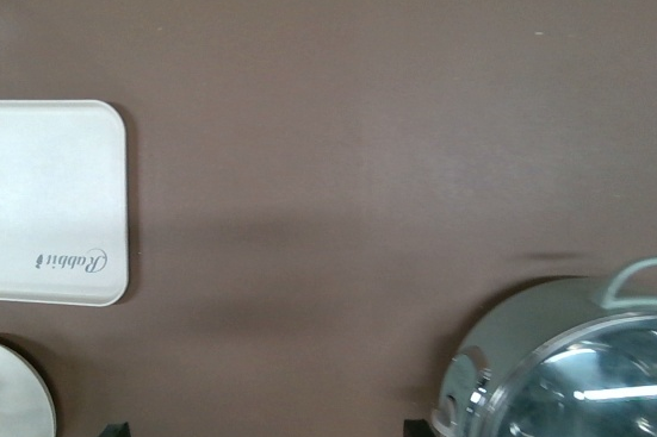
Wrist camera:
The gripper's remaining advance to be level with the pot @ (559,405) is 23 cm.
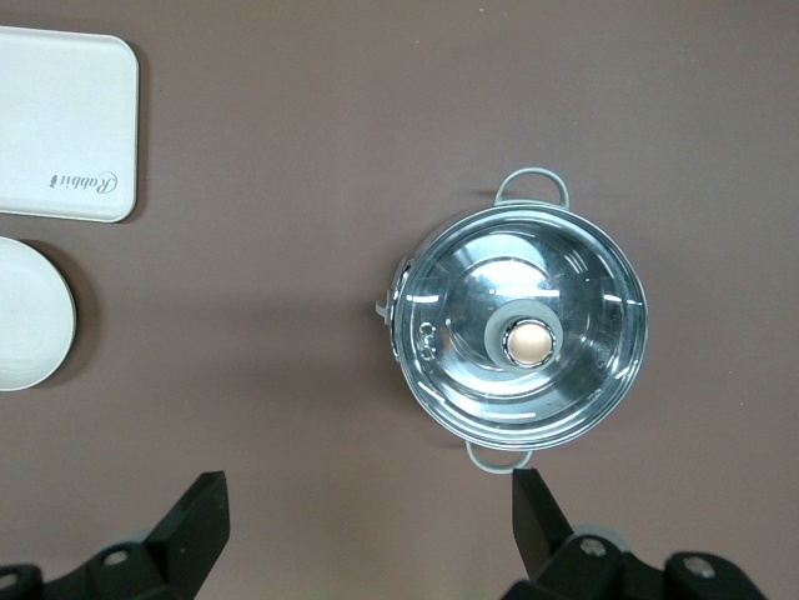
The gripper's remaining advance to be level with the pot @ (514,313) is 26 cm.
